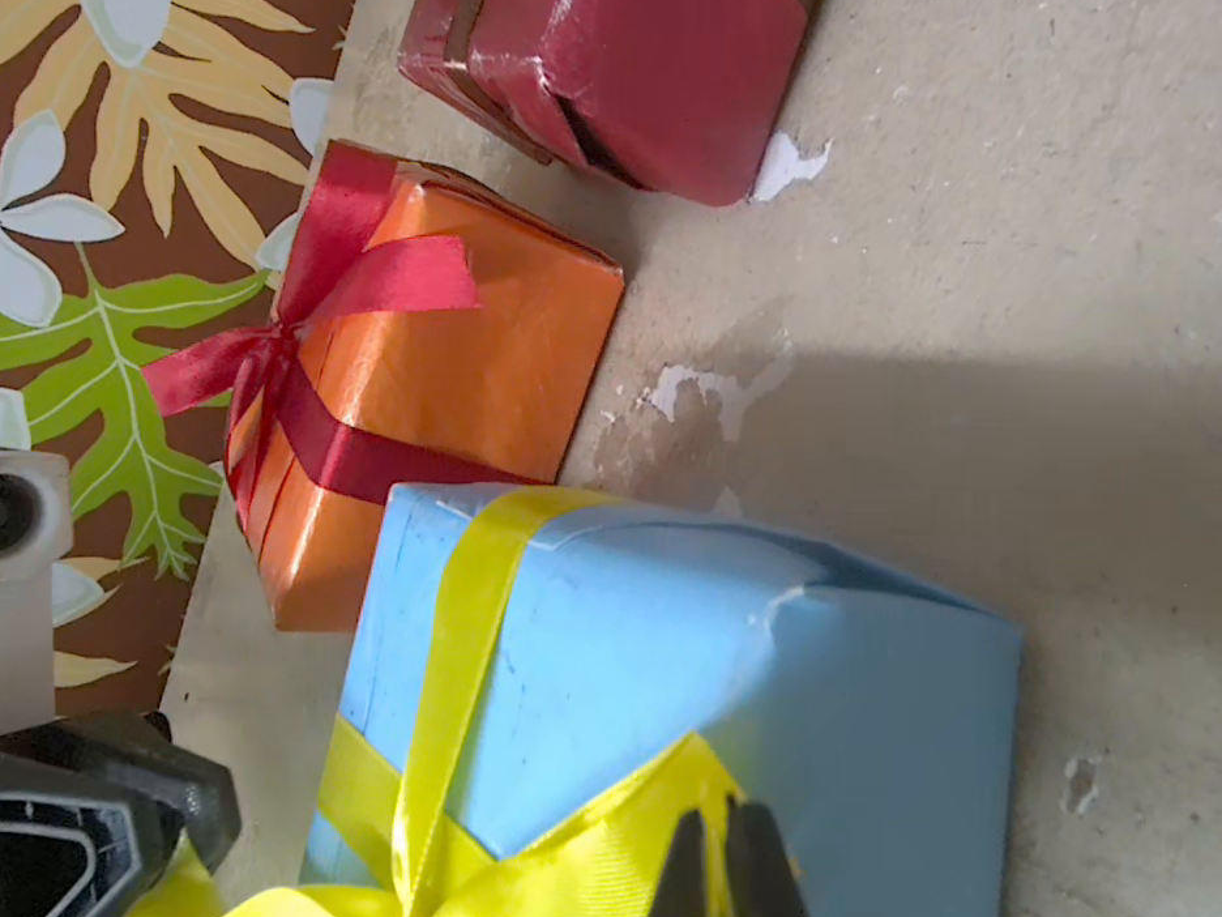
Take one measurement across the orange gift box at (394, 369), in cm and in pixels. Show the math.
True size ≈ 13.6 cm
Edge pixels: (251, 544), (524, 212)
Size in the image = sqrt((524 - 251)^2 + (544 - 212)^2) = 430 px
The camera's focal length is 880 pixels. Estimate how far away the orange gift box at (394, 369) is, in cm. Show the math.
Depth = focal length * true size / size in the image = 880 * 13.6 / 430 = 27.8 cm
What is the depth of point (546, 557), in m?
0.159
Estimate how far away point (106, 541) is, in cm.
67.1
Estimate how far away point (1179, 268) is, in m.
0.168
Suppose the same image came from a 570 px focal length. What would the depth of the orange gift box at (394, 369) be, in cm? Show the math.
Depth = focal length * true size / size in the image = 570 * 13.6 / 430 = 18.0 cm
